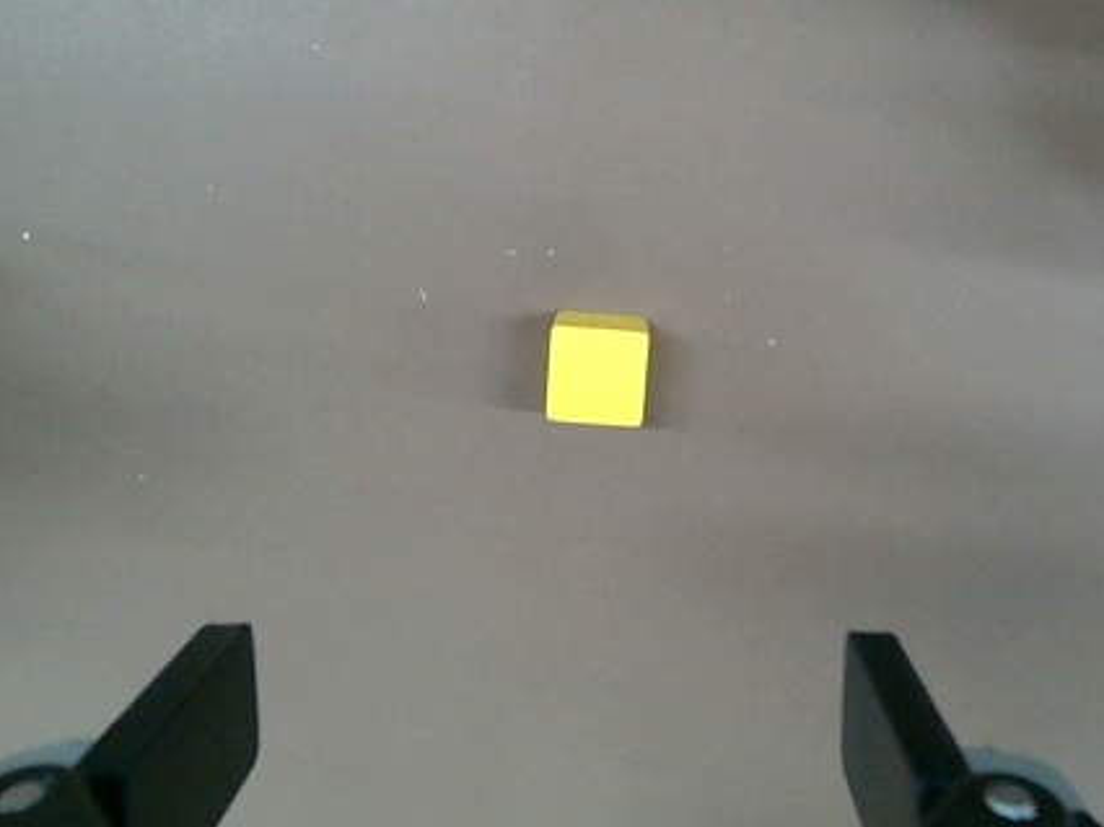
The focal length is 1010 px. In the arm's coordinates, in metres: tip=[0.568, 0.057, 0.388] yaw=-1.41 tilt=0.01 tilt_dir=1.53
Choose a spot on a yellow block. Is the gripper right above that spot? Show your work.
Yellow block: pixel (599, 351)
Where the gripper would land: (603, 333)
Gap right in the picture: about -0.003 m
Gap up in the picture: about -0.010 m
Picture right, in the arm's axes = (cos(yaw), sin(yaw)) = (cos(-1.41), sin(-1.41)) = (0.160, -0.987)
Picture up, in the arm's axes = (-sin(yaw), cos(yaw)) = (0.987, 0.160)
Move = gap right * picture right + gap up * picture up = -0.003 * (0.160, -0.987) + (-0.010) * (0.987, 0.160) = (-0.010, 0.001) m
Target = tip + move = (0.568, 0.057) + (-0.010, 0.001) = (0.558, 0.058) m
Distance to move = sqrt((-0.010)^2 + 0.001^2) = 0.010 m
Lined up (within 0.02 m)? 0.010 < 0.02, so yes
